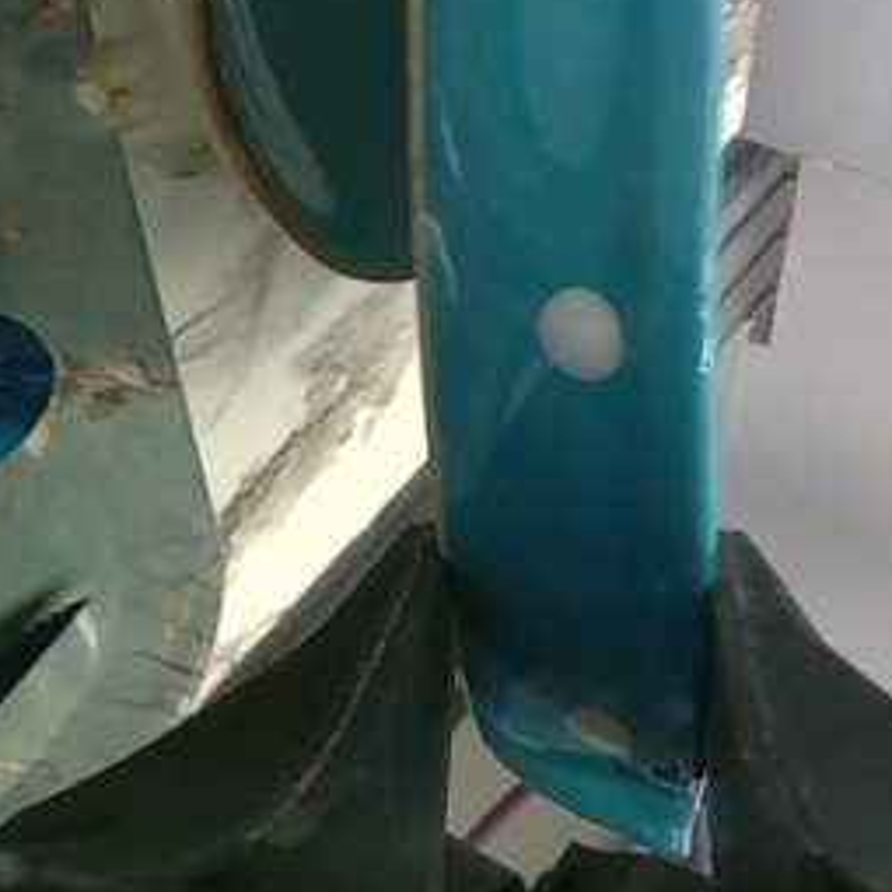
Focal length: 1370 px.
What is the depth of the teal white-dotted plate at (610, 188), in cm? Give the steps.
True size ≈ 2.5 cm
Edge pixels: (414, 188), (718, 188)
Size in the image = 718 − 414 = 304 px
Depth = focal length × true size ÷ size in the image = 1370 × 2.5 ÷ 304 = 11.3 cm
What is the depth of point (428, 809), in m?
0.109
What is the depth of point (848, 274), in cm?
54.1
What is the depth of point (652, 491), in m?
0.118
